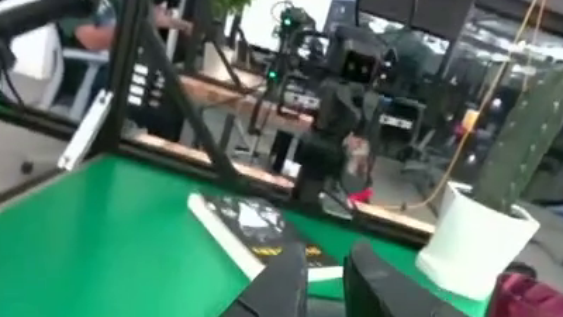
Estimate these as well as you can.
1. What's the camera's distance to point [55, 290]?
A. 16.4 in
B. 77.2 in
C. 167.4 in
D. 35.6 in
A
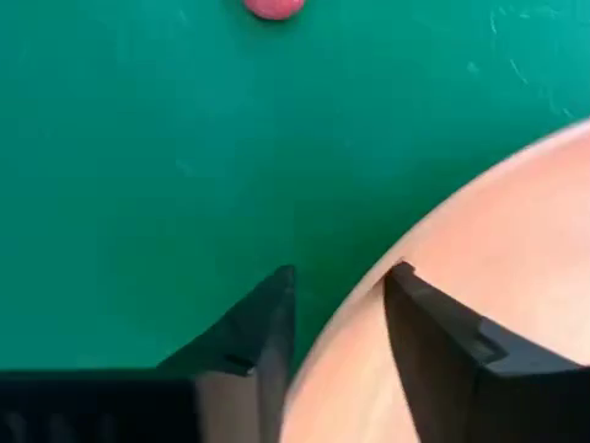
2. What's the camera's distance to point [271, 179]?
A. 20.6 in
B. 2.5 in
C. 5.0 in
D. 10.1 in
C
